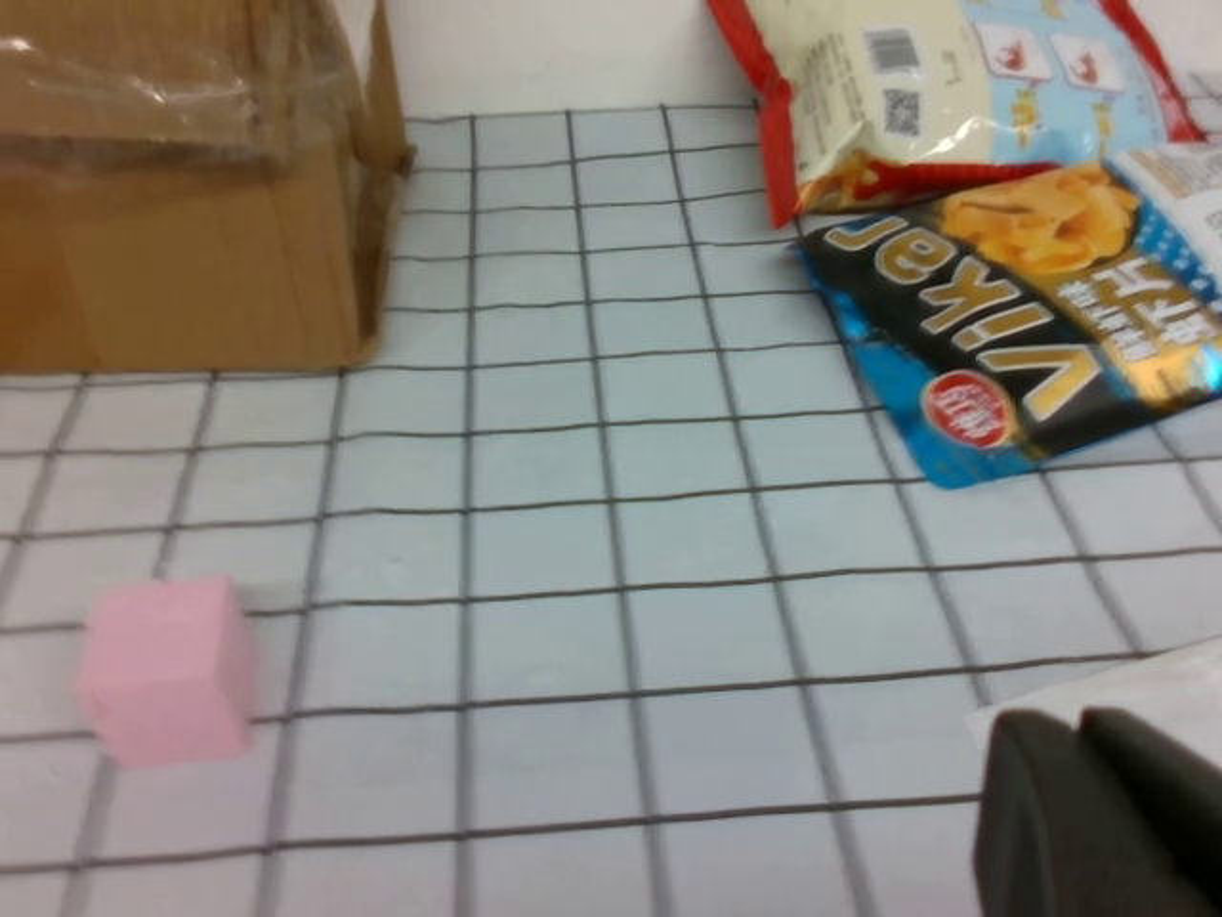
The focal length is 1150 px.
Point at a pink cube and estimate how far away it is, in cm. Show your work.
Position in the image: (167, 667)
Edge pixels: (154, 581), (175, 763)
Apparent span = √((175 − 154)² + (763 − 581)²) = 183 px
Physical span ≈ 5.1 cm
Depth = focal length × physical span ÷ apparent span = 1150 × 5.1 ÷ 183 = 32.0 cm
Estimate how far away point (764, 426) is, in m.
0.430
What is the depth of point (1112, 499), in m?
0.406
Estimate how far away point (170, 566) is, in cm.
37.6
